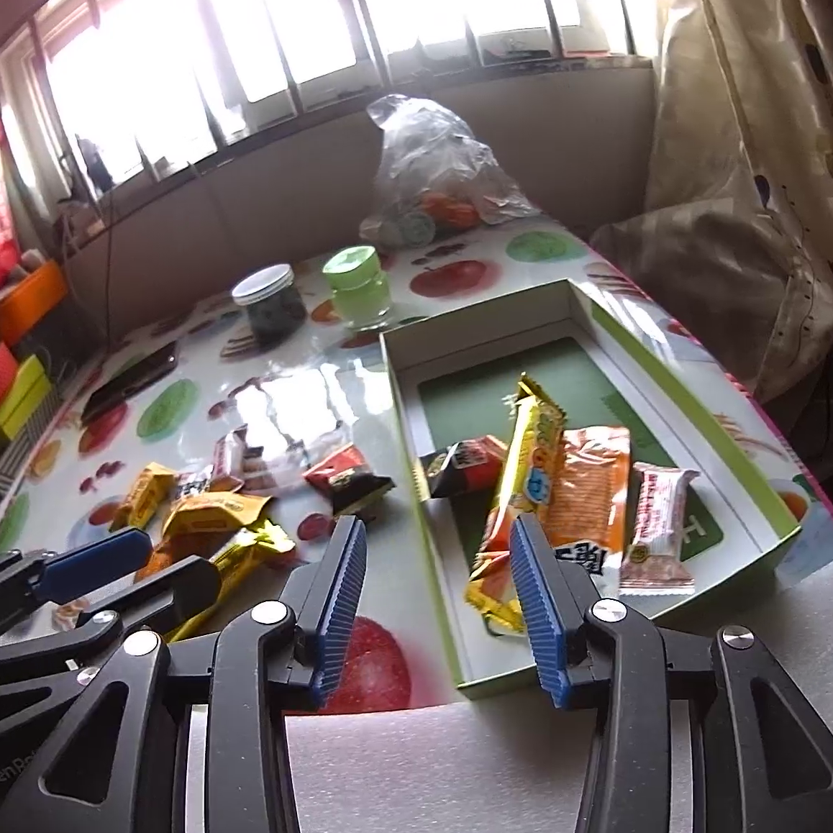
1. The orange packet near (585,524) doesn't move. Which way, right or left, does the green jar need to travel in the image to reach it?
Right
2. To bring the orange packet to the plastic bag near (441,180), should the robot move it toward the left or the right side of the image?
Left
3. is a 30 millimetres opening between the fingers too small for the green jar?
Yes
